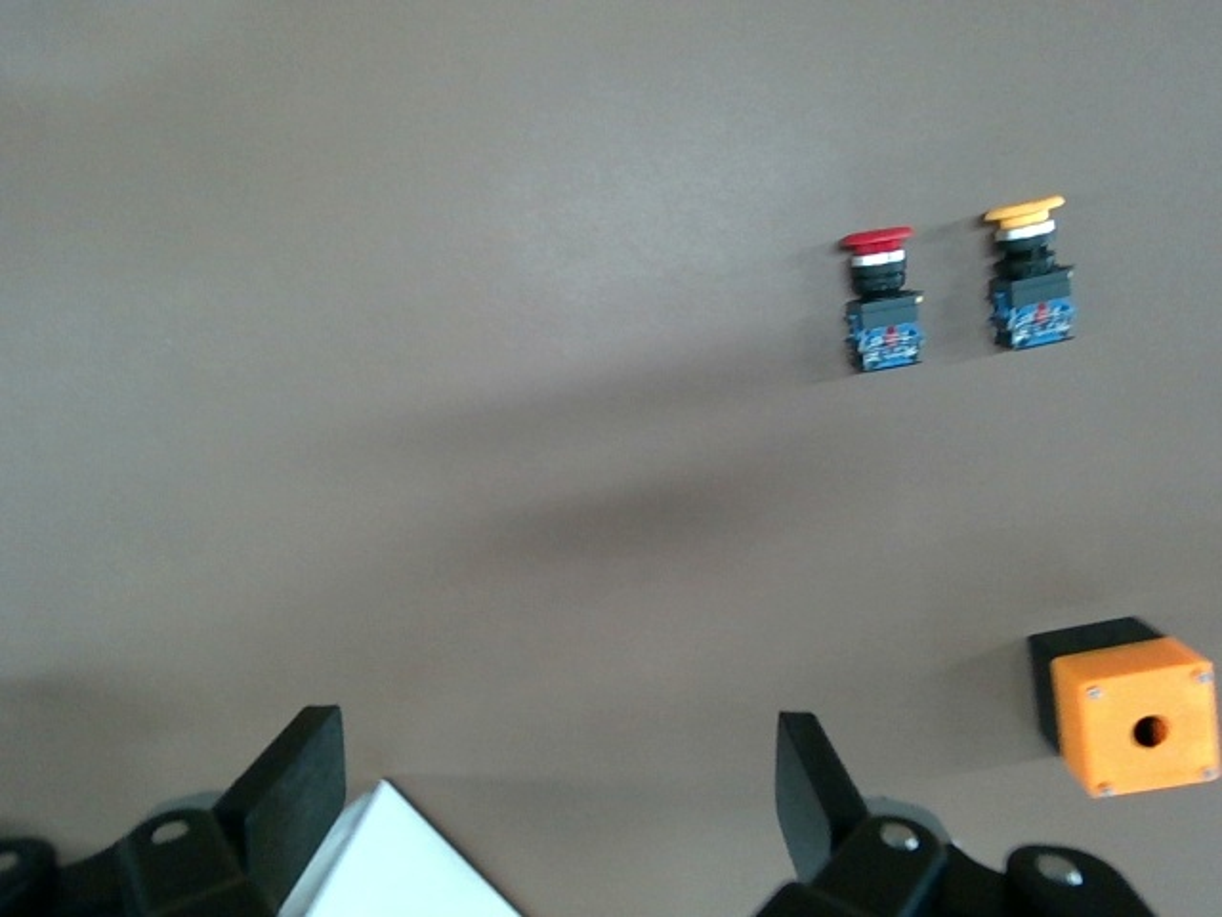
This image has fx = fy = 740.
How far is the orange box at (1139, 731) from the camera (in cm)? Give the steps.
Real size ≈ 8.5 cm
Endpoints: (1129, 645), (1147, 791)
Apparent size = √((1147 - 1129)² + (791 - 645)²) = 147 px
Depth = focal length × real size / apparent size = 740 × 8.5 / 147 = 42.8 cm
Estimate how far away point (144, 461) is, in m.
0.486
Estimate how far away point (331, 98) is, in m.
0.431
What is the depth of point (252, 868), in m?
0.115
